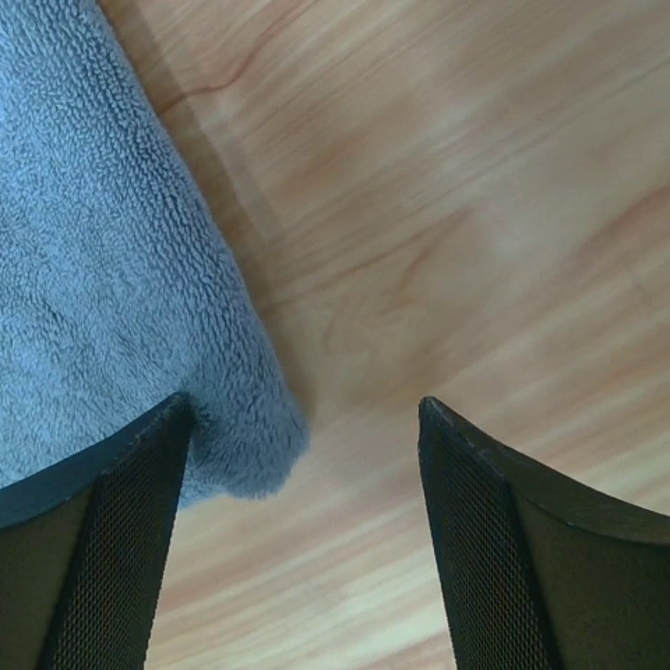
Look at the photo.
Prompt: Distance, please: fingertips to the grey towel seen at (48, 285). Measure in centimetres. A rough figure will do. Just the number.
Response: 7

